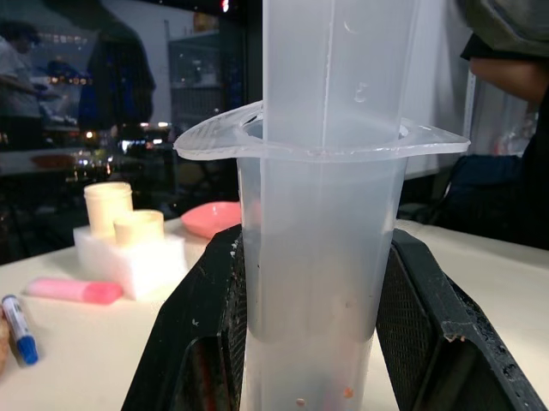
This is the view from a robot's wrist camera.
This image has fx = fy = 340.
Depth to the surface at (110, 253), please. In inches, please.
16.0
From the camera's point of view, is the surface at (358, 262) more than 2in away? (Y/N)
Y
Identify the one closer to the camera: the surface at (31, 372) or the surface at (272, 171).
surface at (272, 171)
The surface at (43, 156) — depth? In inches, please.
34.4
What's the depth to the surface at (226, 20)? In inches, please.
39.6
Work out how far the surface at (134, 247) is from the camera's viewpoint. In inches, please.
15.6
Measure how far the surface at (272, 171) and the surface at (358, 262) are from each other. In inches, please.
1.1
